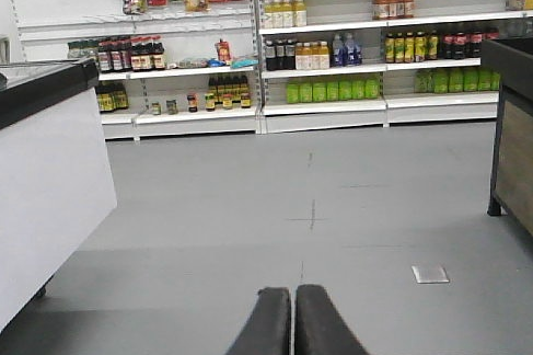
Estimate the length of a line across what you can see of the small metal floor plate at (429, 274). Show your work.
Actual size ≈ 11.6 cm
Endpoints: (414, 274), (447, 274)
Size in the image = 447 − 414 = 33 px
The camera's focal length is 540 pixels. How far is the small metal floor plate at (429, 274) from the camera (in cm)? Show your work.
Distance = focal length × actual size / size in the image = 540 × 11.6 / 33 = 189.8 cm
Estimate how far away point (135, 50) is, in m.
3.920
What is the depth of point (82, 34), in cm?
416.9
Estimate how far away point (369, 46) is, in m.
4.079
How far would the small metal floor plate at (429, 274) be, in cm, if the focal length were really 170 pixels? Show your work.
Distance = focal length × actual size / size in the image = 170 × 11.6 / 33 = 59.8 cm
